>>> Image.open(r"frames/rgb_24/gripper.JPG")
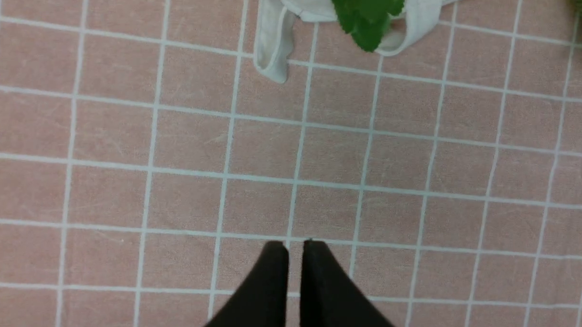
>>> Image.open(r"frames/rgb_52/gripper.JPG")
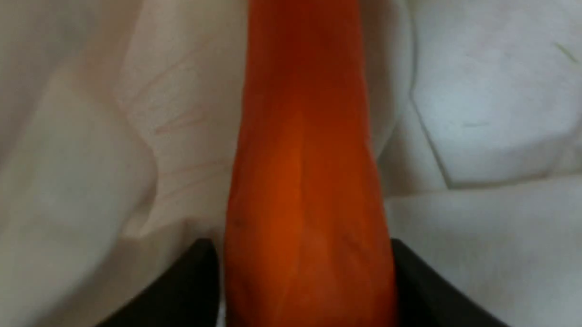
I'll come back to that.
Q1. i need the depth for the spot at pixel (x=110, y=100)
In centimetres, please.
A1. 14.5 centimetres

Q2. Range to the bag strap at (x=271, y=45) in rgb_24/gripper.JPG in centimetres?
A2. 26.7 centimetres

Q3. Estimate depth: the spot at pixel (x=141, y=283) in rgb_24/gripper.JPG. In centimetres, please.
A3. 27.9 centimetres

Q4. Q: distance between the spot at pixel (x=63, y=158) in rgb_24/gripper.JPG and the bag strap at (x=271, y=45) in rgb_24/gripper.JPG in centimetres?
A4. 14.5 centimetres

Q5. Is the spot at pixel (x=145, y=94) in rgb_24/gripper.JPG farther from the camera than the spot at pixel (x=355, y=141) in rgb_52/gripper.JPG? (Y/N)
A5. Y

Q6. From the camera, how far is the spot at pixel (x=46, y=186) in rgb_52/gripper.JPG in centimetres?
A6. 14.9 centimetres

